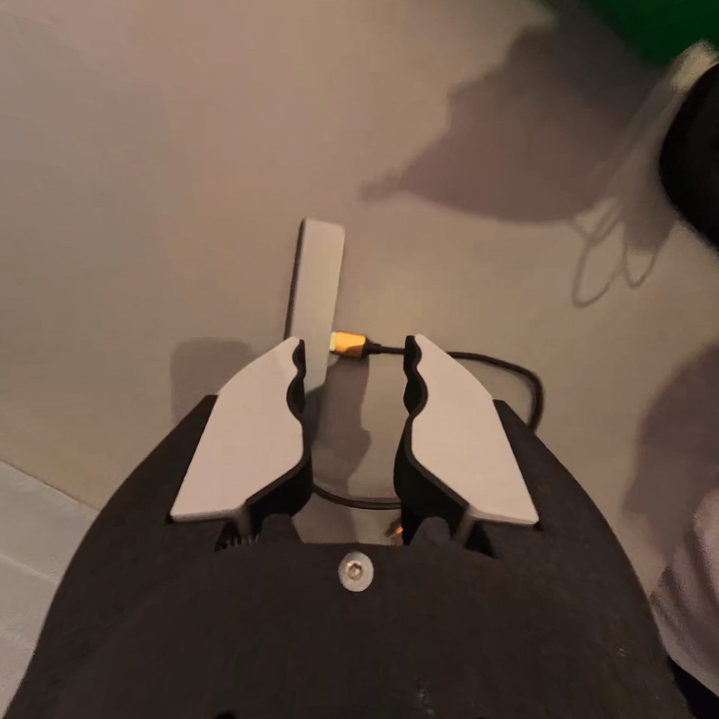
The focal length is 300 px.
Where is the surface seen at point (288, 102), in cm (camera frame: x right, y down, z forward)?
(-4.3, -15.6, 18.4)

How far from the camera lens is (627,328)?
229 mm

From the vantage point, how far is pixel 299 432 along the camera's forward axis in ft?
0.261

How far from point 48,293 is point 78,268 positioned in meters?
0.022

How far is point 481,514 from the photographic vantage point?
6.2 centimetres

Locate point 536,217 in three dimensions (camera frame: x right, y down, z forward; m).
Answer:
(0.125, -0.101, 0.213)

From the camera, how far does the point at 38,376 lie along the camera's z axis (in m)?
0.172

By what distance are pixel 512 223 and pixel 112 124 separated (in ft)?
0.827

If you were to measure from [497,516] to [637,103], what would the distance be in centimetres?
32.0

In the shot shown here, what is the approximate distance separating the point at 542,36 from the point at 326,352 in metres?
0.261

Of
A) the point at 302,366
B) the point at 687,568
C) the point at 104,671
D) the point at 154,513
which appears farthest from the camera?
the point at 687,568

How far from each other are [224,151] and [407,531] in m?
0.272

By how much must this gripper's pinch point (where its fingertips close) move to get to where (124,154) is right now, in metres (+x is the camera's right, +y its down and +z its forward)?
(-0.133, -0.108, 0.028)

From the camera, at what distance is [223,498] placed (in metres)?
0.064

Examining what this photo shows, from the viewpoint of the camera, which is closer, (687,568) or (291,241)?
(291,241)

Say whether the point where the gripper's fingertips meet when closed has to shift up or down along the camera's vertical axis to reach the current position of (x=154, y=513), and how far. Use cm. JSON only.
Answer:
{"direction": "down", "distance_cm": 3.9}

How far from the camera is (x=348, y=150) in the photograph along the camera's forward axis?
0.626 feet

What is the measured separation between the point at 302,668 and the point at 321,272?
0.174m

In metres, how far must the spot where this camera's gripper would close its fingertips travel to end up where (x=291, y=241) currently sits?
0.090

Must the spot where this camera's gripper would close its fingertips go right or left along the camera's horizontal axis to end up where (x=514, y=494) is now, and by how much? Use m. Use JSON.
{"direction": "right", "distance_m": 0.035}

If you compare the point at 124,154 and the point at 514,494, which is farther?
the point at 124,154

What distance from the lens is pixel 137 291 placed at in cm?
17.7

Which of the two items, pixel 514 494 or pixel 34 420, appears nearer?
pixel 514 494

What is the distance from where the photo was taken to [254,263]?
186 millimetres

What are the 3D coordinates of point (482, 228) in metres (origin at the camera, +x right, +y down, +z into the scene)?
(0.084, -0.090, 0.207)

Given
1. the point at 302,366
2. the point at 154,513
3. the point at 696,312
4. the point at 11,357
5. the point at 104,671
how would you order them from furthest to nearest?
the point at 696,312 → the point at 11,357 → the point at 302,366 → the point at 154,513 → the point at 104,671

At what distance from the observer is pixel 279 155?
0.185m
